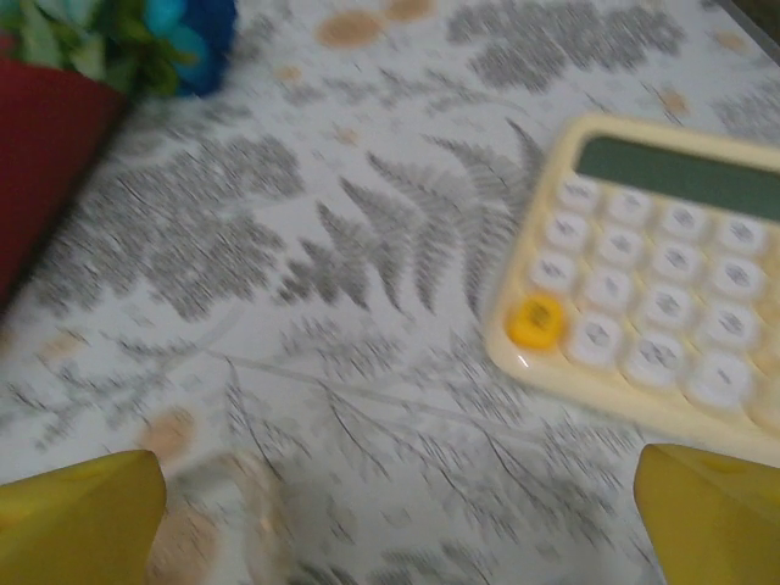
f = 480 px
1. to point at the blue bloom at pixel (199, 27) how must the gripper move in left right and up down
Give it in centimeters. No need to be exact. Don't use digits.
ten centimetres left; nine centimetres up
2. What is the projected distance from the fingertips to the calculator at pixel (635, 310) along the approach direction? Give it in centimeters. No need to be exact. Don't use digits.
seven centimetres
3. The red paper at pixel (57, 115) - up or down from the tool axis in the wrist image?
up
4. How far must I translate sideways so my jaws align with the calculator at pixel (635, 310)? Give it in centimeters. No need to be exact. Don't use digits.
eight centimetres right
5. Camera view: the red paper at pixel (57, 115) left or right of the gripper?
left
